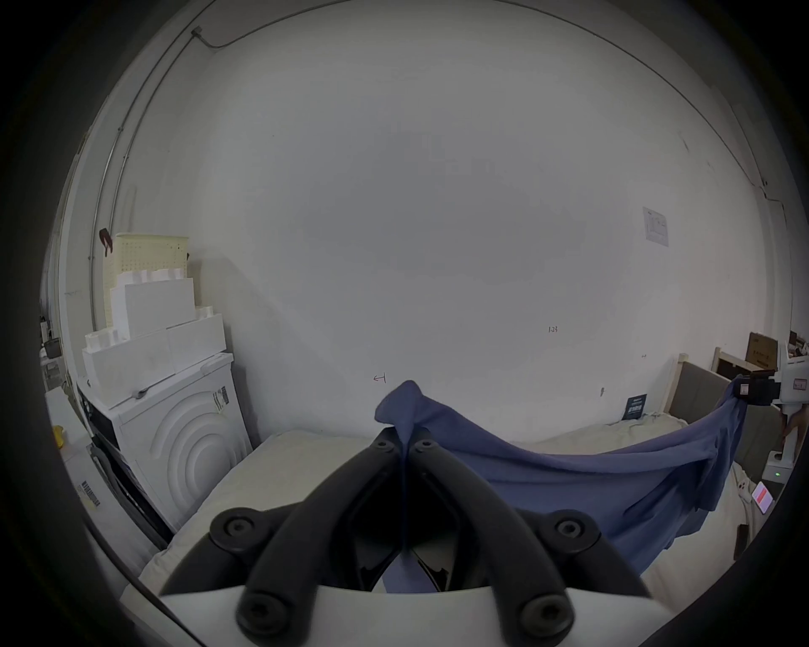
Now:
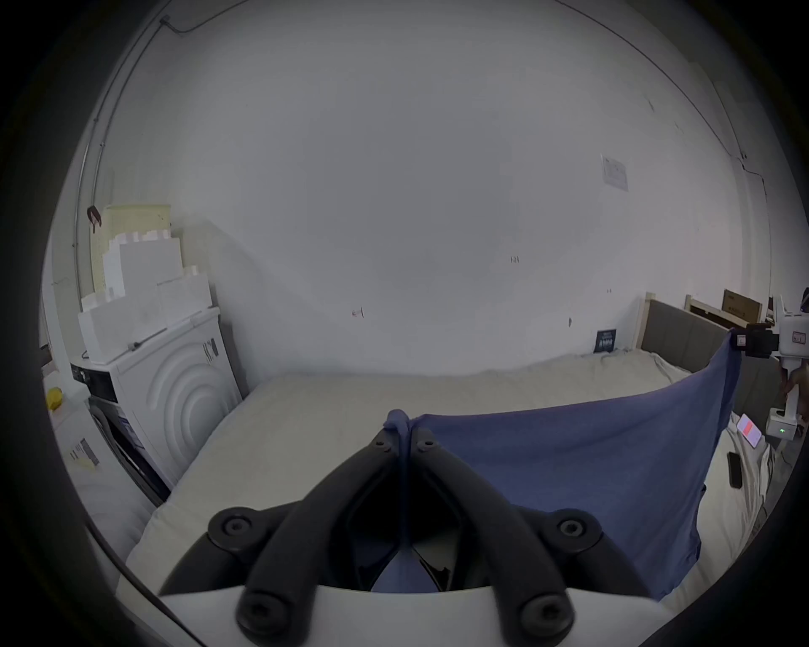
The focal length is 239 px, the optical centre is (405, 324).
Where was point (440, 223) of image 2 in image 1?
[472, 291]
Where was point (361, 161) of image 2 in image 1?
[392, 218]
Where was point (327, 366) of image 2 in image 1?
[342, 427]
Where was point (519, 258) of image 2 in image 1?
[550, 328]
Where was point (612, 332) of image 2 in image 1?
[642, 398]
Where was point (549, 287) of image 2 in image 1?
[578, 357]
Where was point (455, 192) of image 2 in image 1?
[488, 257]
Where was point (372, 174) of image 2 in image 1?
[403, 233]
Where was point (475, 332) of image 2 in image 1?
[500, 404]
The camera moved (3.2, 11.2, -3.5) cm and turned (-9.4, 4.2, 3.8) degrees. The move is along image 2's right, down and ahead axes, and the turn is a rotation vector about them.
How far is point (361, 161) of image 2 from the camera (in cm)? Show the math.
Match in image 1: (392, 218)
Lens distortion: too large to triangulate
Depth: about 74.2 cm
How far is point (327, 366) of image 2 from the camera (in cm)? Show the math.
Match in image 1: (342, 427)
Lens distortion: too large to triangulate
Depth: about 98.5 cm
